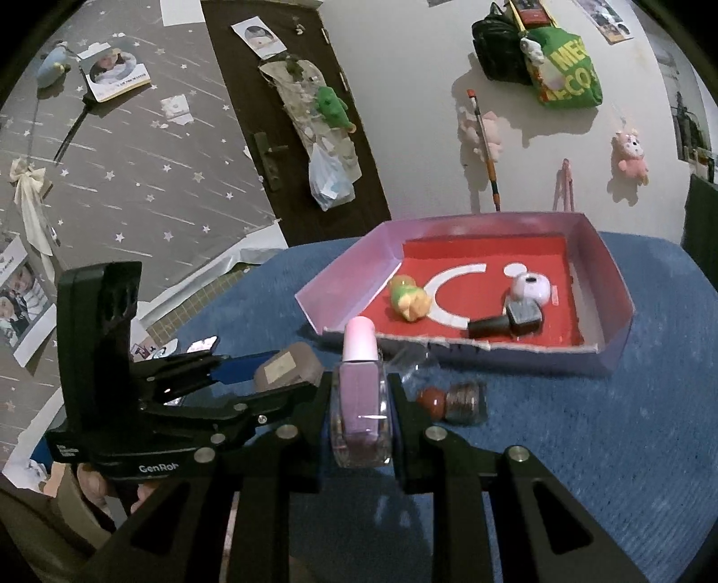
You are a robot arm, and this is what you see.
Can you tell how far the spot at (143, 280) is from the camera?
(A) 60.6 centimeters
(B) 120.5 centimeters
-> A
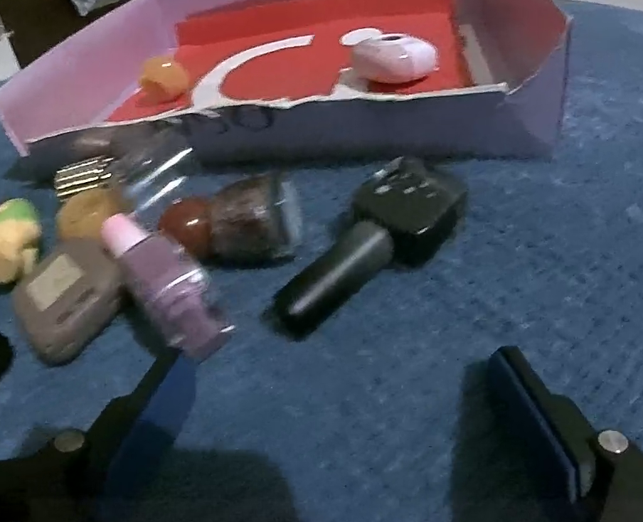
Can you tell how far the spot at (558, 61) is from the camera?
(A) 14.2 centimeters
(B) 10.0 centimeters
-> A
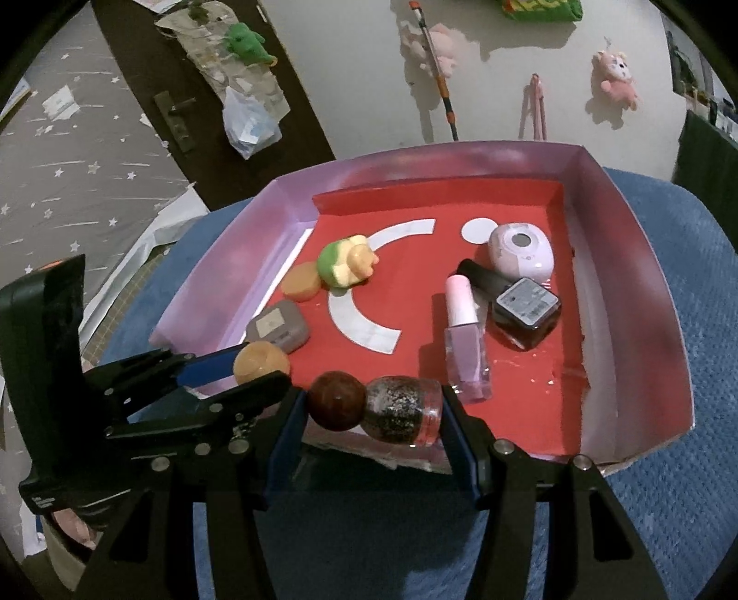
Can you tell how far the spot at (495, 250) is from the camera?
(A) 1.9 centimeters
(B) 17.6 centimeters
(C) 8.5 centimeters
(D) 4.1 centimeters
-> B
